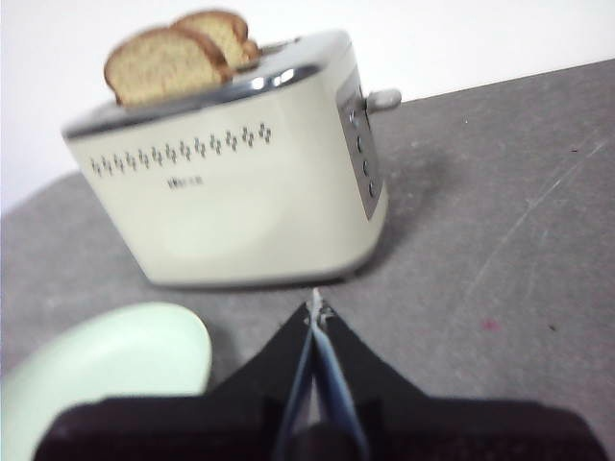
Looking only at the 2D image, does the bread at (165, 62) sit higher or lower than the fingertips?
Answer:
higher
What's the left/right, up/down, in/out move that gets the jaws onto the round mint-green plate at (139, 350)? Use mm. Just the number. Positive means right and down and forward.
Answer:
-149, 159, 194
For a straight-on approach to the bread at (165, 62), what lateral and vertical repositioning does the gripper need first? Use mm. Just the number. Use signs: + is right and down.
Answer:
-115, -71
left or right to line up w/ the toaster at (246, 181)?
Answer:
left
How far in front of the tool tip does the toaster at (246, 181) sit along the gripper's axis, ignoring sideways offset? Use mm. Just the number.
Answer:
203
